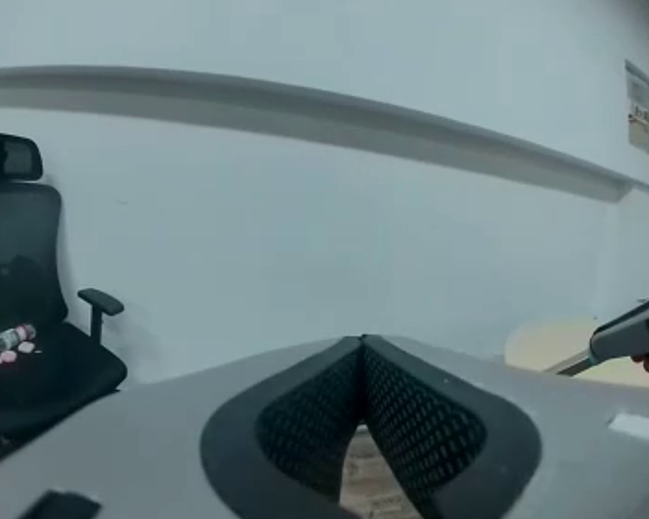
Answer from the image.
How much distance separates the camera from the point at column 529, row 6?
[a] 28.6 in [b] 8.7 in [c] 15.8 in [d] 51.9 in
a
Which of the point at column 281, row 132 or the point at column 439, row 228 is the shorter distance from the camera?
[a] the point at column 439, row 228 [b] the point at column 281, row 132
b
does the point at column 500, row 340 sit closer to the lens than the point at column 243, row 259 does
[a] No [b] Yes
a
Estimate the distance between the camera and the point at column 402, row 228.
[a] 154.9 in [b] 43.9 in [c] 82.4 in [d] 23.4 in
b
What's the z-distance of the point at column 587, row 10 from the camera?
[a] 28.5 in [b] 8.7 in [c] 4.8 in [d] 15.7 in
a
Kindly provide the distance between the point at column 439, row 228 and the point at column 281, row 132.
[a] 30.0 in [b] 14.6 in
a
